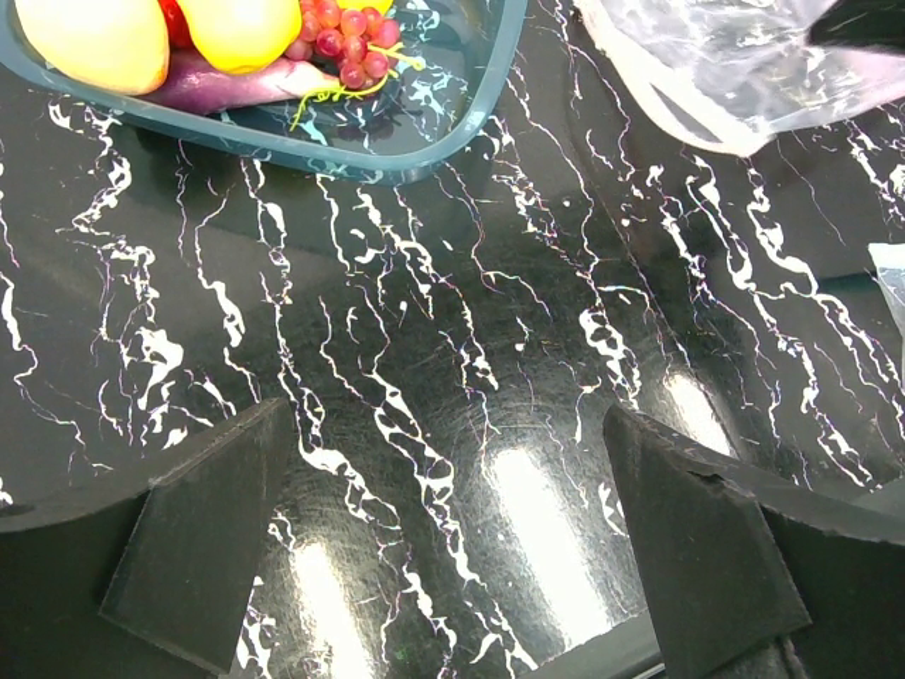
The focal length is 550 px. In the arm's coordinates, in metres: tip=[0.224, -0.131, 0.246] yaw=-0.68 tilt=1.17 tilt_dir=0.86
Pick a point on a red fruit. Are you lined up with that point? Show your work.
Red fruit: pixel (177, 28)
Spot straight below the gripper: (427, 475)
Error right in the image ≈ -0.183 m
Error up in the image ≈ 0.297 m
Image right, in the arm's axes = (cos(yaw), sin(yaw)) = (cos(-0.68), sin(-0.68)) = (0.778, -0.629)
Image up, in the arm's axes = (-sin(yaw), cos(yaw)) = (0.629, 0.778)
Move = error right × image right + error up × image up = -0.183 × (0.778, -0.629) + 0.297 × (0.629, 0.778) = (0.044, 0.346) m
Goal = tip + move = (0.224, -0.131) + (0.044, 0.346) = (0.268, 0.215) m
Distance to move = √(0.044² + 0.346²) = 0.349 m
Lined up (within 0.02 m)? 0.349 ≥ 0.02, so no
